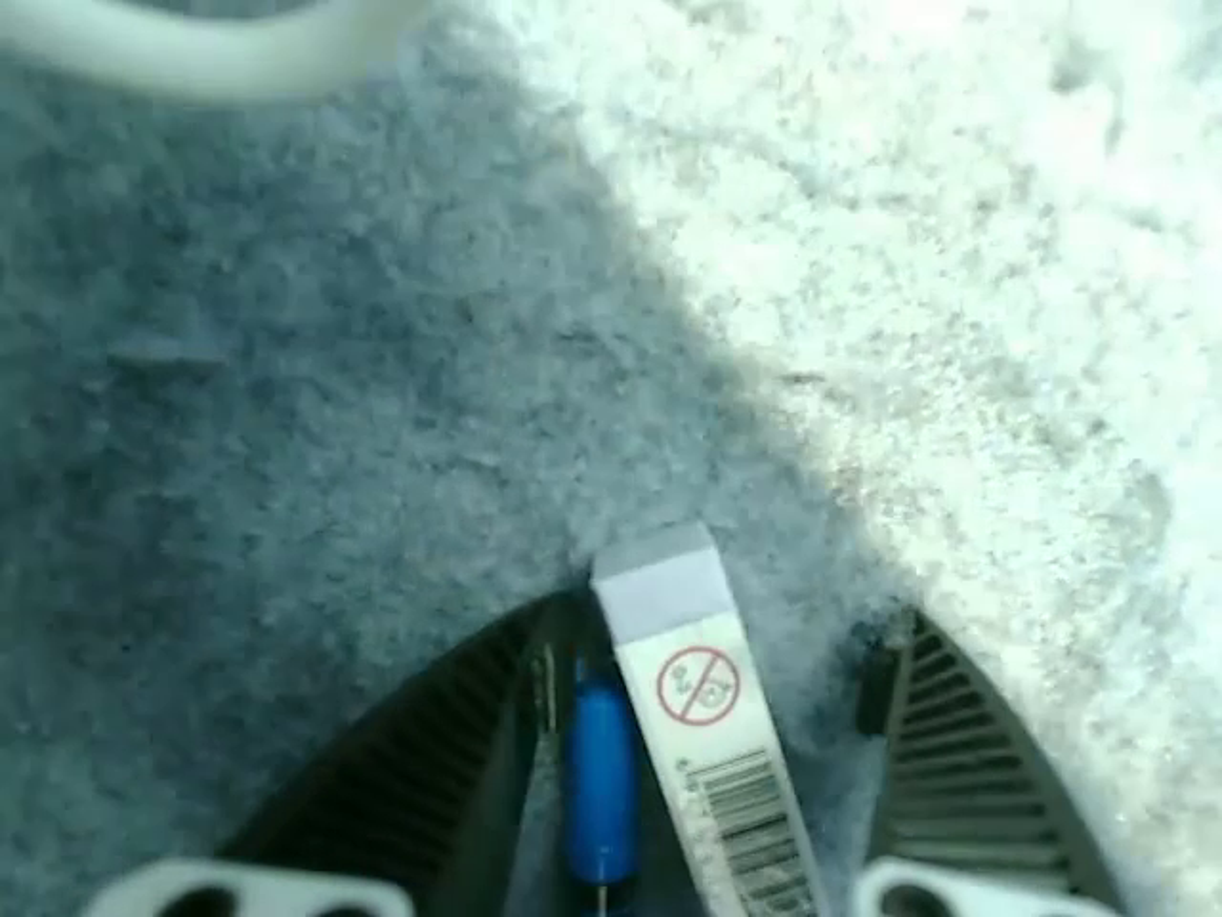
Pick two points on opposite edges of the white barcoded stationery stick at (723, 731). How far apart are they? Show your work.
Real size ~ 1.5 cm
Edges: (649, 757), (770, 716)
Apparent size = sqrt((770 - 649)**2 + (757 - 716)**2) = 128 px
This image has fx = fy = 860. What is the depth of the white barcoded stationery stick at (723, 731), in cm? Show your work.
Depth = focal length * real size / apparent size = 860 * 1.5 / 128 = 10.1 cm
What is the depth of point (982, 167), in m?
0.11
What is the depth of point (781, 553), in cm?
11.7
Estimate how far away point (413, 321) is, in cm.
11.0
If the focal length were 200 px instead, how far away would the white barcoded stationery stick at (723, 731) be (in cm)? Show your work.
Depth = focal length * real size / apparent size = 200 * 1.5 / 128 = 2.3 cm
